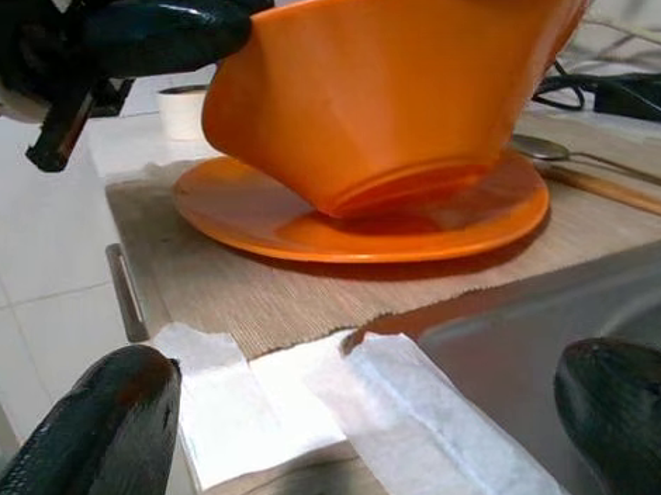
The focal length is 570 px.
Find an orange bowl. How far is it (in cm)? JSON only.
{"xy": [376, 97], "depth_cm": 23.0}
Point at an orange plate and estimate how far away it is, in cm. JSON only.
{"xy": [509, 201], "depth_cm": 31.6}
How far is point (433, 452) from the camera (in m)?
0.150
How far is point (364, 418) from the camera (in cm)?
16.4
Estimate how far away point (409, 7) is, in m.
0.206
